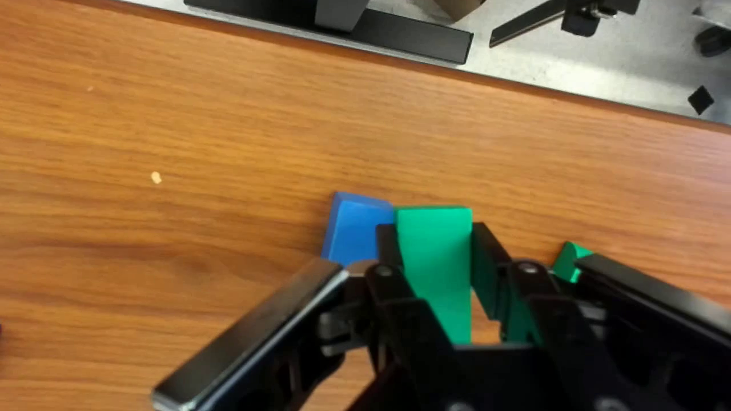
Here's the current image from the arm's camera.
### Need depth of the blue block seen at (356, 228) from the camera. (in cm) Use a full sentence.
The depth of the blue block seen at (356, 228) is 18.4 cm.

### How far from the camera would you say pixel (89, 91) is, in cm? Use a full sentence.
The distance from the camera to pixel (89, 91) is 19.3 cm.

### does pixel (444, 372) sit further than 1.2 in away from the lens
Yes.

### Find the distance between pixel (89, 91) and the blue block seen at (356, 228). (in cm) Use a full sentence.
Pixel (89, 91) and the blue block seen at (356, 228) are 13.9 cm apart.

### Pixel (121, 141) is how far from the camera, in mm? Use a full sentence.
Seen from the camera, pixel (121, 141) lies at a depth of 199 mm.

